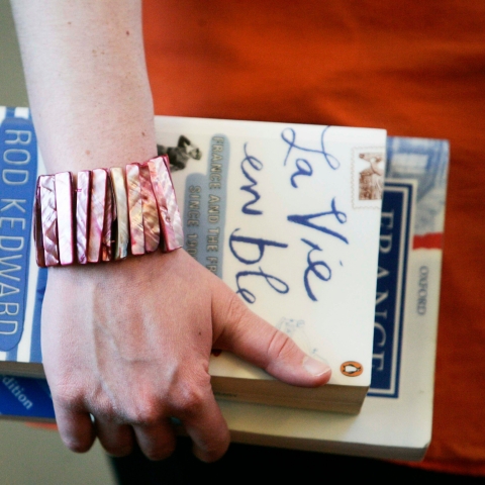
| point (461,196) z distance from camera (metres) | 0.42 |
| the pink shell bead at pixel (166,202) distance from lens (metres) | 0.37 |
| point (447,23) camera range (metres) | 0.40 |
| point (319,124) ↔ the pink shell bead at pixel (166,202) distance (metres) | 0.10 |
| point (392,156) z-depth (metres) | 0.43 |
